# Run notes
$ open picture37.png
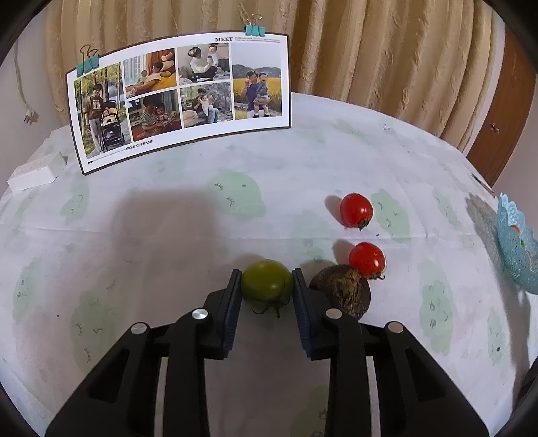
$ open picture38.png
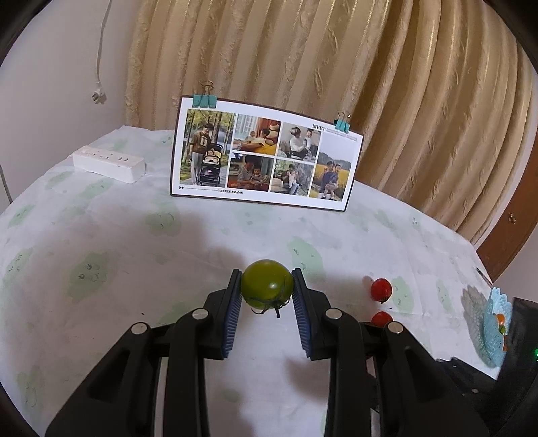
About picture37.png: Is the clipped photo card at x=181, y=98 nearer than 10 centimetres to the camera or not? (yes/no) No
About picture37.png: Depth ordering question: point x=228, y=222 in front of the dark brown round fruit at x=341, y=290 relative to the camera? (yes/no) No
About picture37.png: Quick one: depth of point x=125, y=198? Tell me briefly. It's about 16.5 centimetres away.
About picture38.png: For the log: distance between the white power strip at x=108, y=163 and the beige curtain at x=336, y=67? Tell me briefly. Roughly 73.7 centimetres.
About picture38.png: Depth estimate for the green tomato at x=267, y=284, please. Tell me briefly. I'd estimate 10.3 centimetres.
